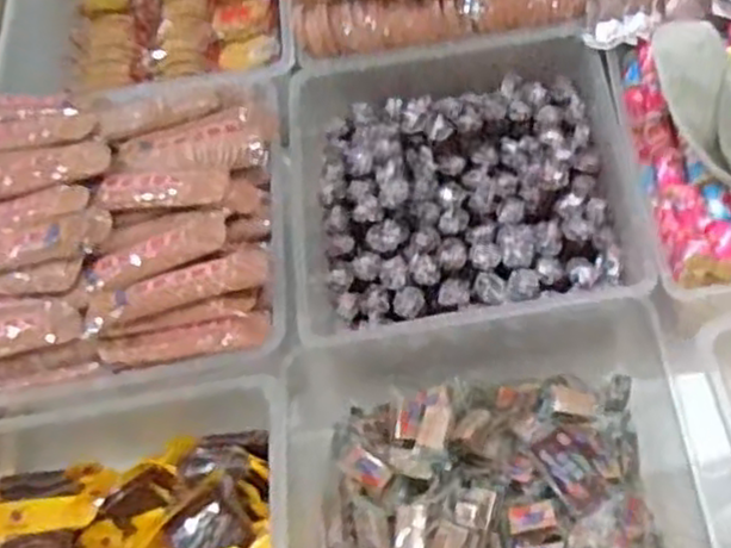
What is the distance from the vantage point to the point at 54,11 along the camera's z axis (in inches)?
37.08

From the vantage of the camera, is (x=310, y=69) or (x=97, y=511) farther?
(x=310, y=69)

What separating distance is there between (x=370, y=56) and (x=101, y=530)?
1.555 ft

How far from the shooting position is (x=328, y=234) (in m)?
0.793

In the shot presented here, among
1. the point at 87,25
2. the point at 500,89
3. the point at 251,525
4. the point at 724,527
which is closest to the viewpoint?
the point at 724,527

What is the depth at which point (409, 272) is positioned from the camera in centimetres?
75.2

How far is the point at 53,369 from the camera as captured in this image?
2.450 feet

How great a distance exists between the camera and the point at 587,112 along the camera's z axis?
784 millimetres

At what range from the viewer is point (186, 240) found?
0.717 m

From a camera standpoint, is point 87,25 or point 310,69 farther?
point 87,25

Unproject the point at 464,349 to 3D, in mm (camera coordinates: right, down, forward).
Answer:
(93, 70, 775)

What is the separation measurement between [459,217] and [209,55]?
0.329 metres

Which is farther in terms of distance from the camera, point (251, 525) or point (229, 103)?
point (229, 103)

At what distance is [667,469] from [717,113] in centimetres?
29.8

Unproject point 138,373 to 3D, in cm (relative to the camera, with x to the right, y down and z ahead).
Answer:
(-17.9, 8.1, 73.9)

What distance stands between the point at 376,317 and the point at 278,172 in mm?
157

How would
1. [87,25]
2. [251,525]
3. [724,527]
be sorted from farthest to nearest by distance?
[87,25]
[251,525]
[724,527]

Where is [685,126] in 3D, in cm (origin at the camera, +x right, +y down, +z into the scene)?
(26.1, -12.1, 65.3)

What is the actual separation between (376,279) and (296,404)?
0.147 m

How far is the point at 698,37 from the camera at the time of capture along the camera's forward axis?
644mm

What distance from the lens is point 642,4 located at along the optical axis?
725mm

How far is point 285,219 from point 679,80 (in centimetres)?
35.1

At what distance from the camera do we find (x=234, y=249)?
2.384ft
